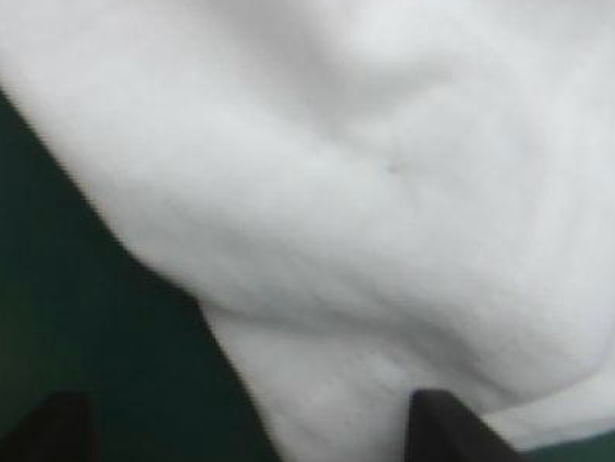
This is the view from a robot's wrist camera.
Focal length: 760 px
(1) What depth would a depth sensor at the camera report for point 338,106, in cm? A rough figure will do.
Solution: 12cm
(2) Could you check if point 39,357 is closer to the camera than 20cm?
Solution: yes
(3) what is distance of point 99,427 to the camera
I need it in cm. A rough figure will do.
Solution: 14cm
(4) Would you say point 484,154 lies more than 5.2cm from where the camera is?
Solution: yes
(5) How far does point 522,224 lie from the point of view of this shot, in cm? A rough figure will do.
Solution: 13cm
